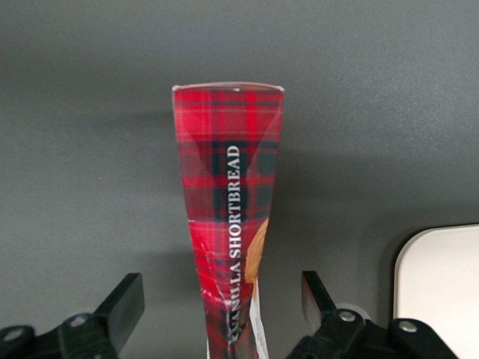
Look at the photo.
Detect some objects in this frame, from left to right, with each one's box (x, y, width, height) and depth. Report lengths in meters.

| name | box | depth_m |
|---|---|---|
| red plaid shortbread box | [173, 82, 111, 277] | 0.095 |
| white plastic tray | [394, 225, 85, 134] | 0.245 |

